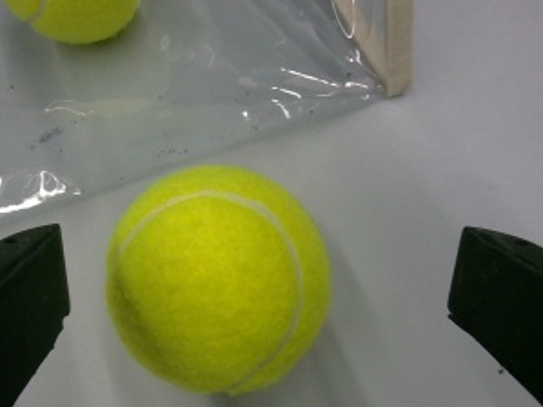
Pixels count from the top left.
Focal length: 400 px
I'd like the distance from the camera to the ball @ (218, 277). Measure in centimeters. 8.9 centimeters.
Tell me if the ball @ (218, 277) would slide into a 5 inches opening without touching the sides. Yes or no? Yes.
